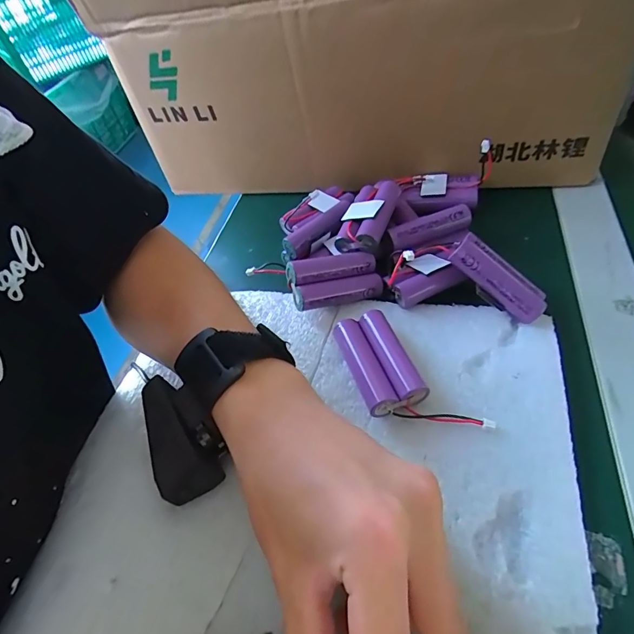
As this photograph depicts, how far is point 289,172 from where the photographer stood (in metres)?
0.399

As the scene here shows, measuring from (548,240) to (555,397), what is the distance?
0.489ft

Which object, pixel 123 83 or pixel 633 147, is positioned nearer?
pixel 123 83

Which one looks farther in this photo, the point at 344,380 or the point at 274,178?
the point at 274,178

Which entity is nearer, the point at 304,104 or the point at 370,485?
the point at 370,485

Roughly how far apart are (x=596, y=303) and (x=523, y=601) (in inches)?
7.85

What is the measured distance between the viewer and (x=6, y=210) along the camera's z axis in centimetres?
19.2

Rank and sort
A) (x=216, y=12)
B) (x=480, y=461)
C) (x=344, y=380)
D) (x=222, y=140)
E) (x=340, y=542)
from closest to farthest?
(x=340, y=542) < (x=480, y=461) < (x=344, y=380) < (x=216, y=12) < (x=222, y=140)

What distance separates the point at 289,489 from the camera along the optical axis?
154 mm

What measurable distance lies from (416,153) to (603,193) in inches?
6.79

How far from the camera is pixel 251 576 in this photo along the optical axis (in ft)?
0.653

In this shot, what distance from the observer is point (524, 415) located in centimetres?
22.3

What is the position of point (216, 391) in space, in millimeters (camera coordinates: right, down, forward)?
(-50, 37, 202)

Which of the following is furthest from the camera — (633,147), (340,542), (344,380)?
(633,147)

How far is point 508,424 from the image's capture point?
0.729ft

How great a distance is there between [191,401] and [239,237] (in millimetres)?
203

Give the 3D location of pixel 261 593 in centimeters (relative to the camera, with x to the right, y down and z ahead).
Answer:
(-2.6, 13.2, 19.4)

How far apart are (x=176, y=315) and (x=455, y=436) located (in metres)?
0.174

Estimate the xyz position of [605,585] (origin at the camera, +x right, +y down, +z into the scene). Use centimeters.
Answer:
(13.0, 12.1, 18.3)

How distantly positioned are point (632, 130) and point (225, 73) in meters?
0.446

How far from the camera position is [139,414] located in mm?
267

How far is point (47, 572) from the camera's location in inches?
7.93

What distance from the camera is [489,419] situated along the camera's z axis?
222 millimetres
